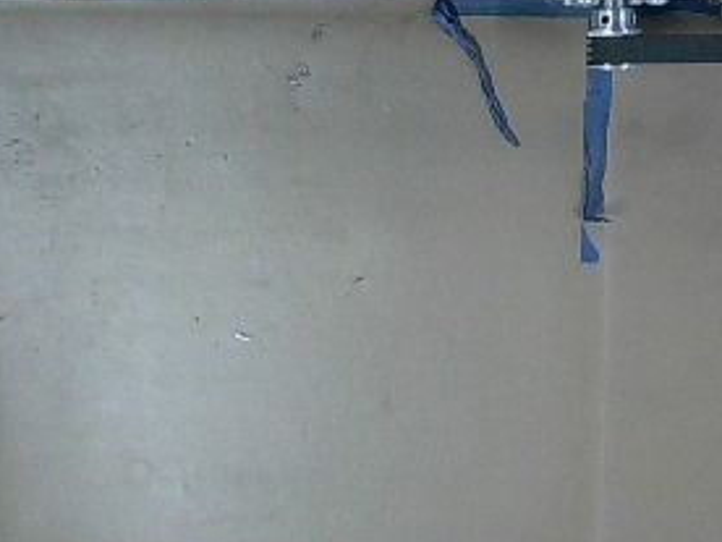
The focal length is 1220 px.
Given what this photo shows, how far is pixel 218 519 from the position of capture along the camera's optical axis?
517 mm

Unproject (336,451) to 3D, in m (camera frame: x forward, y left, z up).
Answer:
(0.505, 0.010, -0.073)

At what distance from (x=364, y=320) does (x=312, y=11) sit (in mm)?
124

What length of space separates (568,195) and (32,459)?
0.804ft

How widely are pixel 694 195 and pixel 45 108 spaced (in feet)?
0.849

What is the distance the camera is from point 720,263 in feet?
1.543

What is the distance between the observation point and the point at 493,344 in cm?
48.9

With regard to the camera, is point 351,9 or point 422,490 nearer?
point 351,9

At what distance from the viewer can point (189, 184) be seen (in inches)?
19.39

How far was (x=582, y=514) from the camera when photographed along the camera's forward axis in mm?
496

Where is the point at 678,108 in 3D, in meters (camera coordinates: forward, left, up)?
(0.461, -0.123, 0.063)

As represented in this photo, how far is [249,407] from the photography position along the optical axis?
19.94 inches

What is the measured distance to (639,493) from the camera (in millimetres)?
492

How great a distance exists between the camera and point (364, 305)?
0.492 meters

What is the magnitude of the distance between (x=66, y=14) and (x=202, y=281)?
0.118 meters

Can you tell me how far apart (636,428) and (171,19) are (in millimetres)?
246

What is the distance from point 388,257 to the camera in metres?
0.488

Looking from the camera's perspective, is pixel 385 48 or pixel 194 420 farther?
pixel 194 420

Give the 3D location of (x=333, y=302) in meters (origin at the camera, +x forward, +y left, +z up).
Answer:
(0.494, 0.011, -0.012)

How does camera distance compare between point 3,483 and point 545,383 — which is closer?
point 545,383

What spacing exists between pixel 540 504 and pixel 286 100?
19.2 cm
